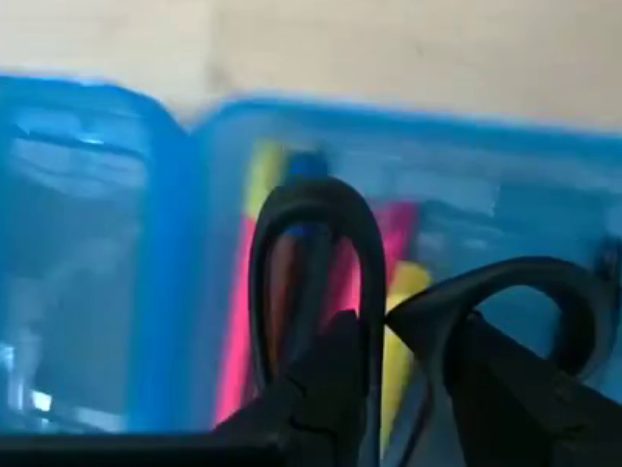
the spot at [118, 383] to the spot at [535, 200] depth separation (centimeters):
6.3
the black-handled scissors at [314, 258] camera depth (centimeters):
14.0
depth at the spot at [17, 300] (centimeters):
20.2
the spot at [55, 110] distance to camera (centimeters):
18.5
